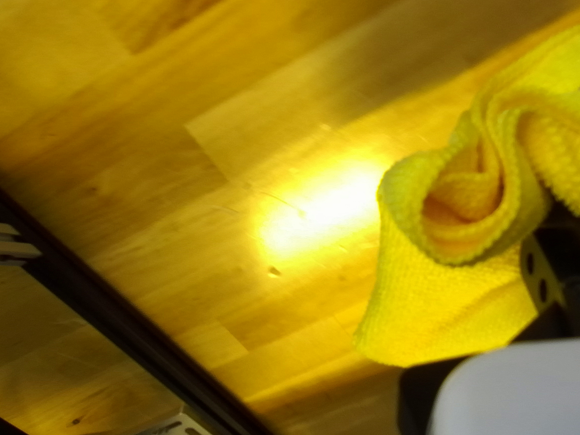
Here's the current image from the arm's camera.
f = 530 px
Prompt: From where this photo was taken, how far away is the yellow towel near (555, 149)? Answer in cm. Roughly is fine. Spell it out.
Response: twelve centimetres

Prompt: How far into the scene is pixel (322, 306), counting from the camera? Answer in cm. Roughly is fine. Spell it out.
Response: forty-three centimetres

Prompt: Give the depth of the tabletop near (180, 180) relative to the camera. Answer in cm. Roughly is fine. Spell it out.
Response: thirty-six centimetres

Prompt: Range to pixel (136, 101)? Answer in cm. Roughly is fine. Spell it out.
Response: thirty-three centimetres

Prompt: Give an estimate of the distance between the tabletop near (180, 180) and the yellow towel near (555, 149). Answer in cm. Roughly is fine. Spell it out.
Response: twenty-eight centimetres

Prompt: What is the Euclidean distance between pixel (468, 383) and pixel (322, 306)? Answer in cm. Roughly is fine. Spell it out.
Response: thirty-six centimetres

